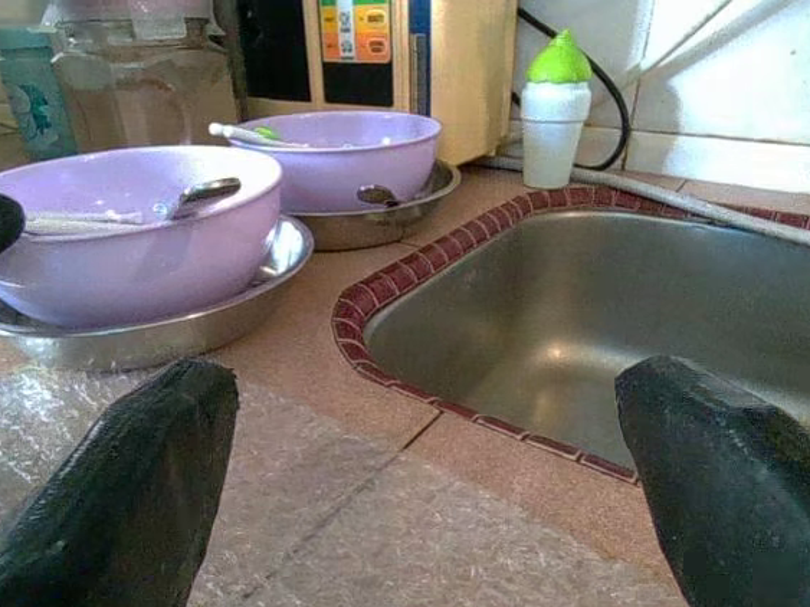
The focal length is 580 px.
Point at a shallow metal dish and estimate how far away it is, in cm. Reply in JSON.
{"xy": [135, 345], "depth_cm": 23.3}
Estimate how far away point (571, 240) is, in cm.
47.2
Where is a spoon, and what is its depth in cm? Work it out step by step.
Location: (376, 194)
Endpoints: (357, 190), (399, 200)
Size in pixels = √((399 − 357)² + (200 − 190)²) = 43 px
Real size ≈ 2.7 cm
Distance = focal length × real size / size in pixels = 580 × 2.7 / 43 = 36.4 cm
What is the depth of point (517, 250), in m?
0.45
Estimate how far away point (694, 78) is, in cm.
47.5
